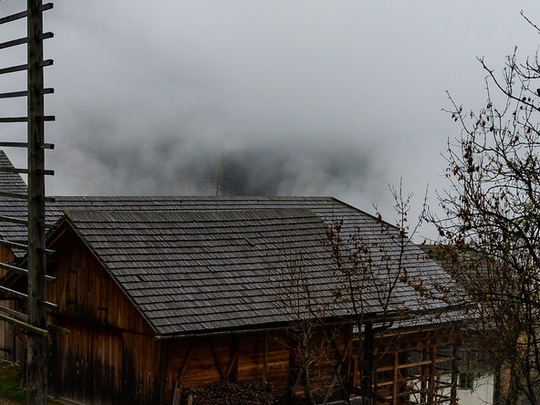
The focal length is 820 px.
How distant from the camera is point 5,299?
31.1 meters

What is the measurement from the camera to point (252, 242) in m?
29.2

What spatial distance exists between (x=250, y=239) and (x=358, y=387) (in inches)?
253

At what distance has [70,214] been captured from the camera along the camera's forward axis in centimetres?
2625

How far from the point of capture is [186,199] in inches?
1271

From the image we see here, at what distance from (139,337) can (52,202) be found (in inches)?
281

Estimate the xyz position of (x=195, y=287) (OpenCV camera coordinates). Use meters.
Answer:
(-2.31, 2.65, 25.05)

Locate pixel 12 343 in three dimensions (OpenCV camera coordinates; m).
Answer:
(-10.32, 5.63, 31.79)

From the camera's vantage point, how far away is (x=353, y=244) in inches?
1167

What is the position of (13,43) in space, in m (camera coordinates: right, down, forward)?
(-5.42, -3.31, 17.47)

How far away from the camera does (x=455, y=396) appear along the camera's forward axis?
3088cm

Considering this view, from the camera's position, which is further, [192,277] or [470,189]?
[192,277]

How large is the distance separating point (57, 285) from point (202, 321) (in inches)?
274

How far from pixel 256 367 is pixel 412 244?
9.29 metres

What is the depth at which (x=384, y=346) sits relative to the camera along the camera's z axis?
2900cm

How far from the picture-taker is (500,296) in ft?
51.9

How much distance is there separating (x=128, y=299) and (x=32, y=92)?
8884 millimetres

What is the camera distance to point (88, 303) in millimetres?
26108

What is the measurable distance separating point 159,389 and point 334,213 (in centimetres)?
1365
